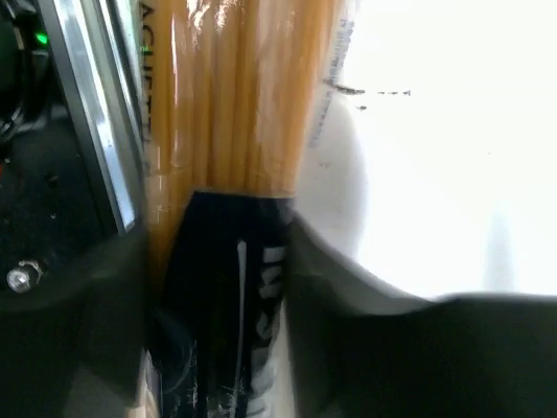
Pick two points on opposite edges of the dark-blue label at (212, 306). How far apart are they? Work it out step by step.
Actual size: about 3.3 cm
Edge pixels: (161, 302), (276, 313)
Size in pixels = sqrt((276 - 161)^2 + (313 - 302)^2) = 116 px
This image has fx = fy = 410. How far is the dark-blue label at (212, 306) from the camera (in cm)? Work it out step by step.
Distance = focal length * actual size / size in pixels = 410 * 3.3 / 116 = 11.7 cm
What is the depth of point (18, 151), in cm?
15.0
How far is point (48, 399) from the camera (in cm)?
6.4
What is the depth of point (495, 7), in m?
0.12
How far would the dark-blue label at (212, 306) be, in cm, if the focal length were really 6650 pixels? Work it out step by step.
Distance = focal length * actual size / size in pixels = 6650 * 3.3 / 116 = 189.2 cm
